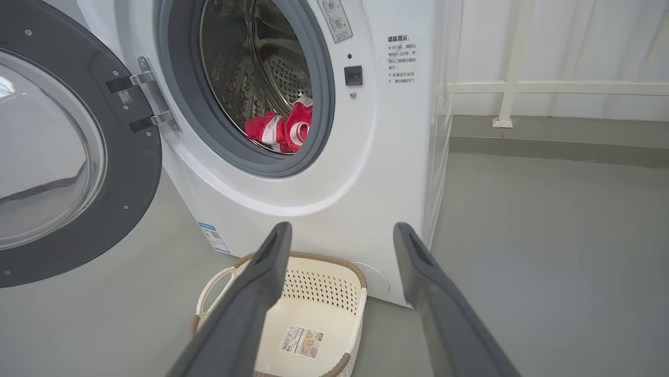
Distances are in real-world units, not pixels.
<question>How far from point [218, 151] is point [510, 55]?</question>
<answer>That's roughly 93.3 cm.</answer>
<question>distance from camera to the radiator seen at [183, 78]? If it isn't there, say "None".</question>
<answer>None</answer>
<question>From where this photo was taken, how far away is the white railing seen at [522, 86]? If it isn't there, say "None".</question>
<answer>The depth is 85.8 cm.</answer>
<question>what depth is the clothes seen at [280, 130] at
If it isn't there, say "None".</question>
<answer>50.2 cm or so.</answer>
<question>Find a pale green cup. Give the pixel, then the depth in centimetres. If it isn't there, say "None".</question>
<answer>None</answer>
